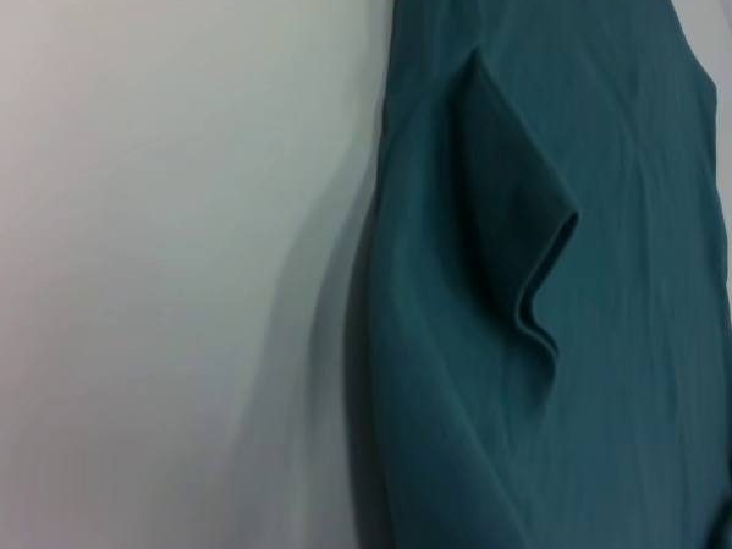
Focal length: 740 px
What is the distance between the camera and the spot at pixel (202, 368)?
16.6 centimeters
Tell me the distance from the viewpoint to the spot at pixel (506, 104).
24.8 centimeters
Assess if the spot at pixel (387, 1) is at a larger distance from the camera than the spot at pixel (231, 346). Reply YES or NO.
YES
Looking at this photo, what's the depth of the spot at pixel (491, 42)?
33.9 centimeters
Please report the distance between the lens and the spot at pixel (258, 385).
17.9 centimeters
